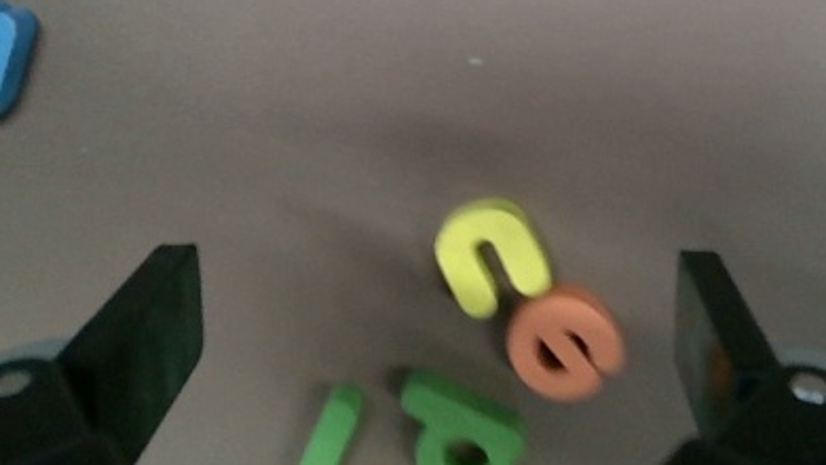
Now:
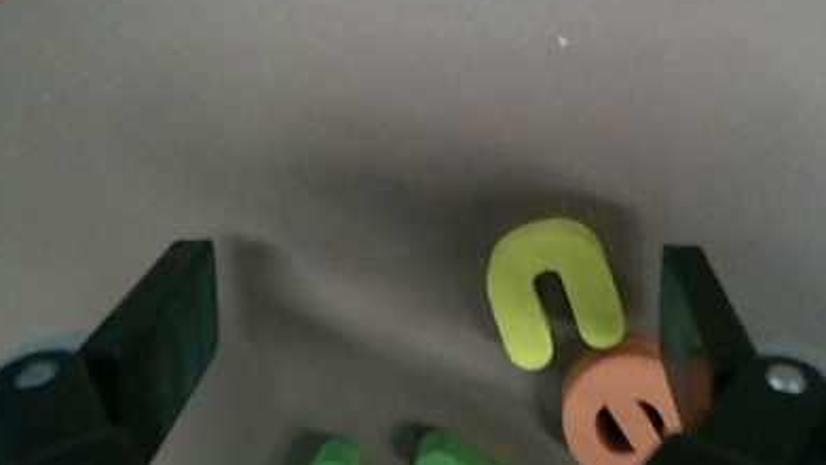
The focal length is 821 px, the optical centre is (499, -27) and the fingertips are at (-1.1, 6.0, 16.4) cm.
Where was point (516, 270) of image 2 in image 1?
[457, 241]
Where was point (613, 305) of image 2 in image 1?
[539, 261]
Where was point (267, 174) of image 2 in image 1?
[257, 189]
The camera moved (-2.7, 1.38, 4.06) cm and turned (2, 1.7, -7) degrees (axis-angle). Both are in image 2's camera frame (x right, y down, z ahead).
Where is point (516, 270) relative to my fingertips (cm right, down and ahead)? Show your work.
Match in image 1: (457, 241)
Lens distortion: small
Corrected for the turn = (457, 241) rotated by (-2, -1.7, 7) degrees = (397, 265)
Disparity in x = 397 - 516 = -119 px
Pixels from centre = 397 - 499 = -102 px
Depth = (focal length * move right - pixels from centre * move ahead) / disparity = (821 * (-2.7) - (-102) * 4.06) / (-119) = (-2216.7 - (-414.12)) / (-119) = -1802.58 / (-119) = 15.1 cm
Right of the camera = (x - centre x) * depth / focal length = (516 - 499) * 15.1 / 821 = 0.3 cm
Down from the camera = (y - centre y) * depth / focal length = (270 - (-27)) * 15.1 / 821 = 5.5 cm
From the fingertips = (right, down, depth) - fingertips = (0.3, 5.5, 15.1) - (-1.1, 6.0, 16.4) = (1.4, -0.5, -1.3) cm
Between the fingers? yes
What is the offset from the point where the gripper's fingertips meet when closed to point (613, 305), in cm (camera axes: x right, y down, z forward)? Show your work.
Match in image 1: (539, 261)
Lens distortion: small
Corrected for the turn = (539, 261) rotated by (-2, -1.7, 7) degrees = (477, 295)
Disparity in x = 477 - 613 = -136 px
Pixels from centre = 477 - 499 = -22 px
Depth = (focal length * move right - pixels from centre * move ahead) / disparity = (821 * (-2.7) - (-22) * 4.06) / (-136) = (-2216.7 - (-89.32)) / (-136) = -2127.38 / (-136) = 15.6 cm
Right of the camera = (x - centre x) * depth / focal length = (613 - 499) * 15.6 / 821 = 2.2 cm
Down from the camera = (y - centre y) * depth / focal length = (305 - (-27)) * 15.6 / 821 = 6.3 cm
From the fingertips = (right, down, depth) - fingertips = (2.2, 6.3, 15.6) - (-1.1, 6.0, 16.4) = (3.3, 0.3, -0.8) cm
Between the fingers? maybe
